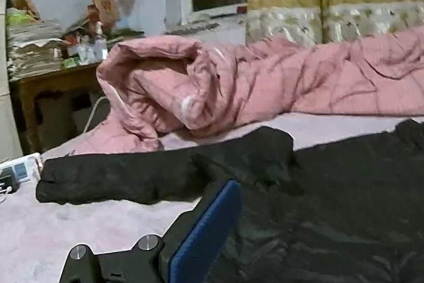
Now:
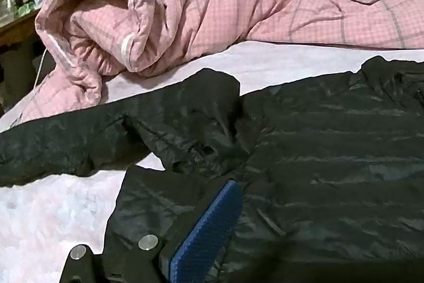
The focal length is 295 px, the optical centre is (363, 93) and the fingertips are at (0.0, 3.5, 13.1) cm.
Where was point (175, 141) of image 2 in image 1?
[241, 176]
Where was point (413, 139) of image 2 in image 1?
out of view
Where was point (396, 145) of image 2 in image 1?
out of view
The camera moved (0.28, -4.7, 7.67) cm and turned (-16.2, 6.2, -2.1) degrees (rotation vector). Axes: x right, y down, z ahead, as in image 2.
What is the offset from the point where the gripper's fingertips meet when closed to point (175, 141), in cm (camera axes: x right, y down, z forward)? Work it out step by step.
Same point in image 1: (241, 176)
Lens distortion: significant, but it mostly cancels in the depth
With the camera's turn undone = (241, 176) rotated by (16.2, -6.2, 2.1) degrees = (205, 87)
Parallax in y = 87 - 141 = -54 px
Pixels from centre = 87 - 93 = -6 px
Depth = (focal length · move down - pixels from centre · move ahead) / parallax = (295 · (-4.7) - (-6) · 7.67) / (-54) = (-1386.5 - (-46.02)) / (-54) = -1340.48 / (-54) = 24.8 cm
Right of the camera ≈ -18.7 cm
Down from the camera ≈ 4.7 cm
Offset = (right, down, depth) - fingertips = (-18.7, 4.7, 24.8) - (0.0, 3.5, 13.1) = (-18.7, 1.2, 11.7) cm
Between the fingers? no
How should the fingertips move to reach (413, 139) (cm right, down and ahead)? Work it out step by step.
Same point in image 1: out of view, so can't triangulate
Depth by eye ≈ 30.5 cm
Right of the camera = (x - centre x) · depth / focal length = (413 - 363) · 30.5 / 295 = 5.2 cm
Down from the camera = (y - centre y) · depth / focal length = (139 - 93) · 30.5 / 295 = 4.8 cm
Offset = (right, down, depth) - fingertips = (5.2, 4.8, 30.5) - (0.0, 3.5, 13.1) = (5.2, 1.3, 17.4) cm
Between the fingers? no
